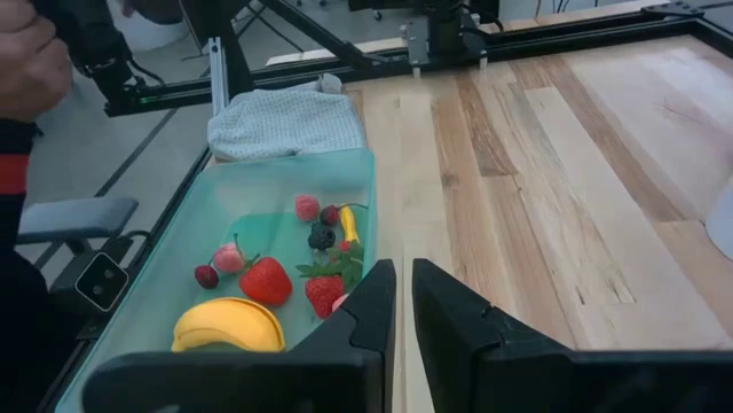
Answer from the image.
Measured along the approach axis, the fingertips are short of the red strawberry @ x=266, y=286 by 0.18 m.
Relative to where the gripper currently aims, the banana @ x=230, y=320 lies 0.12 m left and 0.13 m down.
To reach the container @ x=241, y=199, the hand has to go left.
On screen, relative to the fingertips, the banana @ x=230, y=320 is lower.
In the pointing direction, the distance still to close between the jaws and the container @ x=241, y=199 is 0.30 m.
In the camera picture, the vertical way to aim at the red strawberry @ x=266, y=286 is down.
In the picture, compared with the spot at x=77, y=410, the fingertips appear higher.
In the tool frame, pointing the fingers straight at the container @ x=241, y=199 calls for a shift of 0.15 m left and 0.08 m down.
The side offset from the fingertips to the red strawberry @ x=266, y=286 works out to 0.10 m left.
